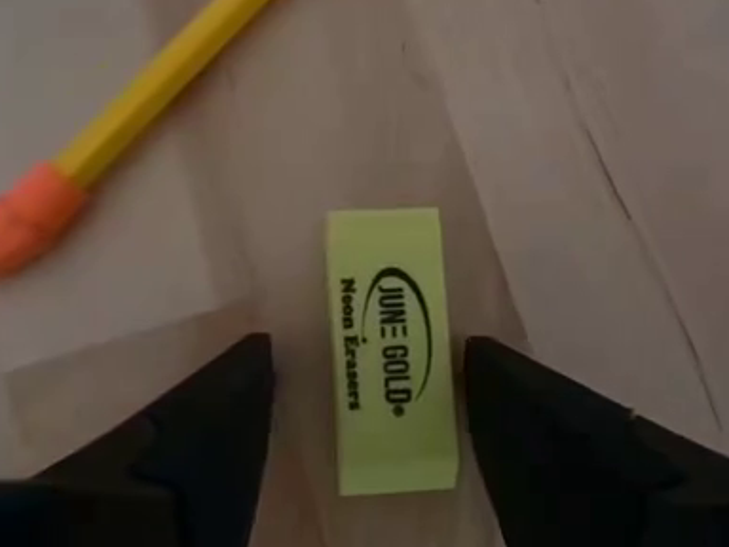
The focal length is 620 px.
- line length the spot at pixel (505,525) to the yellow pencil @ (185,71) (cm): 9
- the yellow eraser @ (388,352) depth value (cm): 10
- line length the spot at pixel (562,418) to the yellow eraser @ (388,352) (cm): 3
